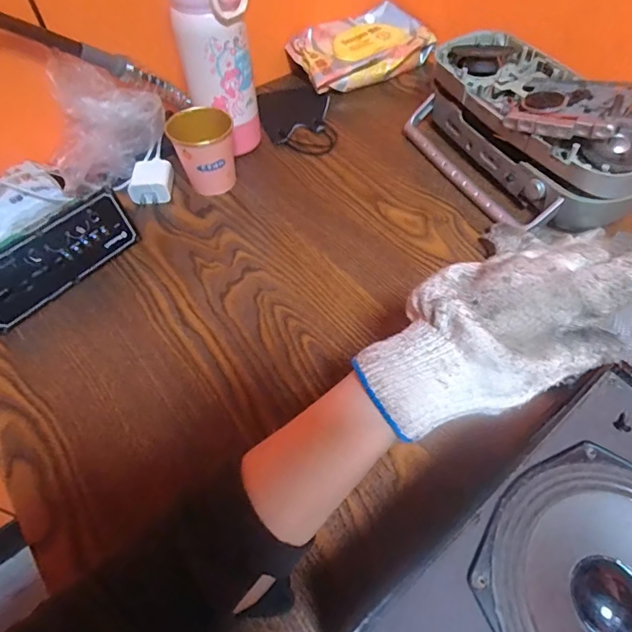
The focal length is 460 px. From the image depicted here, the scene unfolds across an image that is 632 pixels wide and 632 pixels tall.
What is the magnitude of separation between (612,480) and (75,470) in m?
0.35

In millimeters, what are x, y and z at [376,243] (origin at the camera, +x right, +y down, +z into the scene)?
(62, -75, 470)

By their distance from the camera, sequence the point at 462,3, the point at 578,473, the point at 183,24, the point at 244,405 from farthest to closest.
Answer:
the point at 462,3 → the point at 183,24 → the point at 244,405 → the point at 578,473

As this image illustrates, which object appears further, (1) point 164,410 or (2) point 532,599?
(1) point 164,410

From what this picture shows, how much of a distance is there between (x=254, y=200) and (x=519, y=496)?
0.40 m

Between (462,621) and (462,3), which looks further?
(462,3)

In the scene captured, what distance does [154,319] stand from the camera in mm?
429

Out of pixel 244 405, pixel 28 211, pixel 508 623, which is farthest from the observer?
pixel 28 211

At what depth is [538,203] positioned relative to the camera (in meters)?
0.47

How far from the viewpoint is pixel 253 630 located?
0.29m

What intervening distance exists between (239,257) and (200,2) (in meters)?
0.23

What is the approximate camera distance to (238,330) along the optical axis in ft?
1.38

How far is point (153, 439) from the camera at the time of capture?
36.9 centimetres

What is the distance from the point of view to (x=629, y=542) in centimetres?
24.5

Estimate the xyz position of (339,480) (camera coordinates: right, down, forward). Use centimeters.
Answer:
(1.3, 8.6, 24.8)

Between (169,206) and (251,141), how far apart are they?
5.06 inches

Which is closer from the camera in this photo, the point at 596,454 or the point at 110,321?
the point at 596,454

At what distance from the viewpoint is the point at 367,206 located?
501 mm

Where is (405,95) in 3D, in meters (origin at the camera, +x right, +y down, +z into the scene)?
(0.122, -0.302, 0.617)

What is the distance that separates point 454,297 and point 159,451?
0.25 meters

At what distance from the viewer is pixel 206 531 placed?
32.2cm

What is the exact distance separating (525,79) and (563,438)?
405 mm

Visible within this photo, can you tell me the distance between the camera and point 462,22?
24.75 inches
